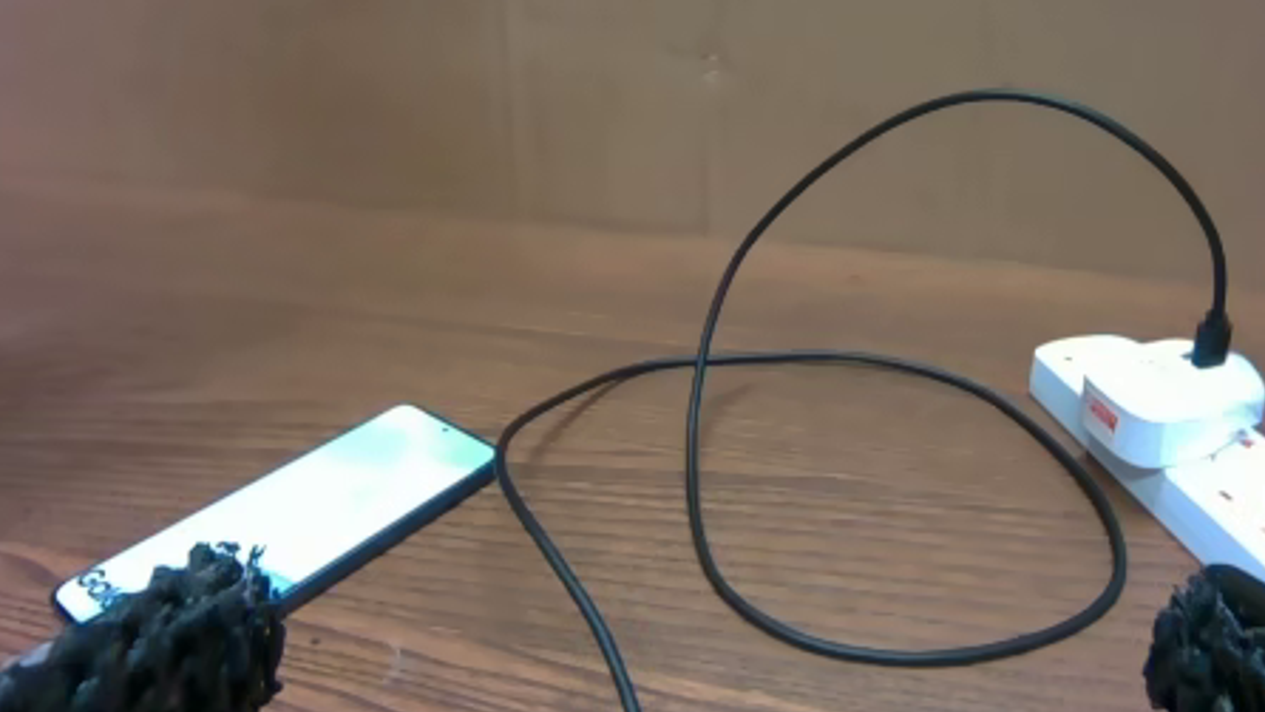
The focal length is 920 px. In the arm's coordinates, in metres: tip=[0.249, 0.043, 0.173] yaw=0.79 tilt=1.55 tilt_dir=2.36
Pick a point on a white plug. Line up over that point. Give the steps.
White plug: at (1144, 395)
Going straight down, the gripper lands: below the image
Offset right in the image: about 0.164 m
Offset up in the image: about 0.245 m
Image right, in the arm's axes = (cos(yaw), sin(yaw)) = (cos(0.79), sin(0.79)) = (0.704, 0.710)
Image up, in the arm's axes = (-sin(yaw), cos(yaw)) = (-0.710, 0.704)
Move = offset right * image right + offset up * image up = 0.164 * (0.704, 0.710) + 0.245 * (-0.710, 0.704) = (-0.058, 0.289) m
Target = tip + move = (0.249, 0.043) + (-0.058, 0.289) = (0.191, 0.332) m
Distance to move = sqrt((-0.058)^2 + 0.289^2) = 0.295 m
Lined up to begin with (within 0.02 m)? 0.295 >= 0.02, so no
